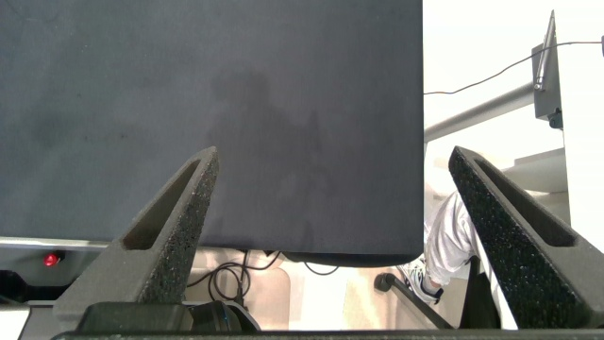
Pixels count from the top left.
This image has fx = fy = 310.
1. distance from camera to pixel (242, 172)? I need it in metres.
Roughly 0.348 metres
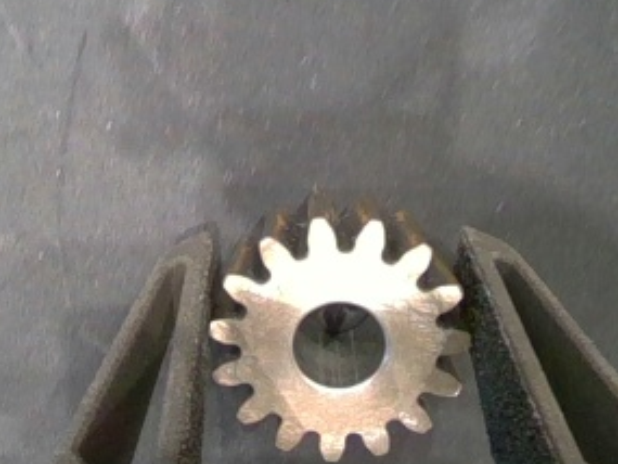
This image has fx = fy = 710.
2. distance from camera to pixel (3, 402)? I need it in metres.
Roughly 0.143 metres
